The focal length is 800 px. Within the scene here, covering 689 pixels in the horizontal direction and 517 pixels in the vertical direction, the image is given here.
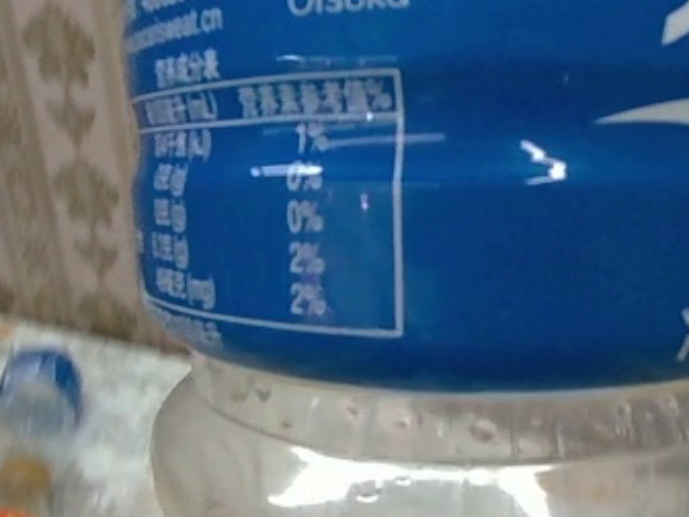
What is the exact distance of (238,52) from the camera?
0.06m

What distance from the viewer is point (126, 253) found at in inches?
31.21

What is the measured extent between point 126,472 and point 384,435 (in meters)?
0.66

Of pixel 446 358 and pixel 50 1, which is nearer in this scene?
pixel 446 358

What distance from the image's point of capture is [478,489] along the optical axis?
0.199ft

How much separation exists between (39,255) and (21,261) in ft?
0.09

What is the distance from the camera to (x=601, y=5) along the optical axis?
0.180 ft

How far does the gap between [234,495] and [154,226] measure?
0.97 inches

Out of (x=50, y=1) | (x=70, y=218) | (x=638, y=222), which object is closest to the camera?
(x=638, y=222)

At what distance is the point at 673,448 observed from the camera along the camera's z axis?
62 mm

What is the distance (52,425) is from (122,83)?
11.42 inches

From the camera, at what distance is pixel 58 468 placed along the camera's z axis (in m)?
0.68

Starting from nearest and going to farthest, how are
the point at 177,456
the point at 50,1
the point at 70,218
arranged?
the point at 177,456 → the point at 50,1 → the point at 70,218

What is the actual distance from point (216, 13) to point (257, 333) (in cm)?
2.5

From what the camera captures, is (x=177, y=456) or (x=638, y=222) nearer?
(x=638, y=222)

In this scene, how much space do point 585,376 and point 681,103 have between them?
22mm

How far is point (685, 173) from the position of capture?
0.06m

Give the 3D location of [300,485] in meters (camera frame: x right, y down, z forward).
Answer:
(-0.003, 0.019, 0.066)

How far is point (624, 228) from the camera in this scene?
0.186 feet

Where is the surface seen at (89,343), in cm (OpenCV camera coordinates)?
(-25.0, 8.5, 83.9)

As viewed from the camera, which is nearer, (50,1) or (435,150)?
(435,150)

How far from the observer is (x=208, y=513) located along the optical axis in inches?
2.86

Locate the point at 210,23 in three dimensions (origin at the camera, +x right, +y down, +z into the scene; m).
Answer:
(-0.010, -0.019, 0.066)
